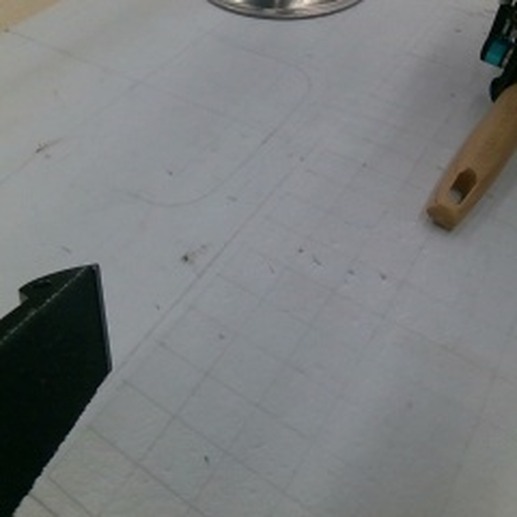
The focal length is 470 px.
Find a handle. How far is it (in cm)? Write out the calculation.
Position in the image: (487, 147)
Endpoints: (469, 139), (505, 163)
Size in pixels = √((505 − 469)² + (163 − 139)²) = 43 px
Real size ≈ 2.2 cm
Distance from the camera = focal length × real size ÷ size in pixels = 470 × 2.2 ÷ 43 = 24.0 cm
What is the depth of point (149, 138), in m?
0.268
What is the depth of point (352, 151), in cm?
26.1
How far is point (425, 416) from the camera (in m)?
0.173
